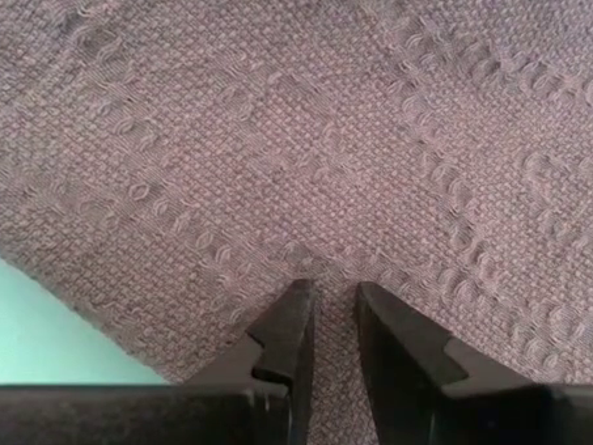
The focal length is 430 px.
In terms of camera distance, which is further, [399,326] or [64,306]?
[64,306]

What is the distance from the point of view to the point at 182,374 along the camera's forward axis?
0.098 meters

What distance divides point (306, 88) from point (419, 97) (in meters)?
0.032

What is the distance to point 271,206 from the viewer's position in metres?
0.107

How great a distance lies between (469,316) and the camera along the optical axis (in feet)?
0.361

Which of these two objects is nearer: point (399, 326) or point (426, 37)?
point (399, 326)

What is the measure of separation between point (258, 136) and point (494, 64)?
0.234 ft

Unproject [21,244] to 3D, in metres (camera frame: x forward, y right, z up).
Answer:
(0.096, -0.063, -0.005)

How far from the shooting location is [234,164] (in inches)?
4.25

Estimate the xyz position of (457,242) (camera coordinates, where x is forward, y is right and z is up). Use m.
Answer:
(0.112, 0.042, -0.005)

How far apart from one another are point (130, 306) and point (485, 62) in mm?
116

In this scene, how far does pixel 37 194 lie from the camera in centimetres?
9.9

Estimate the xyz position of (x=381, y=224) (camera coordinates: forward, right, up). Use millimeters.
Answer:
(110, 22, -1)

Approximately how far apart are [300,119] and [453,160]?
0.142 ft

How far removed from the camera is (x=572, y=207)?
120mm

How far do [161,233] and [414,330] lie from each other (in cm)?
6.2

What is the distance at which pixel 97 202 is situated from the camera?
0.332ft

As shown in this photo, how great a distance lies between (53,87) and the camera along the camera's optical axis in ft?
0.336

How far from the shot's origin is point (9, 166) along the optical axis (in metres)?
0.099
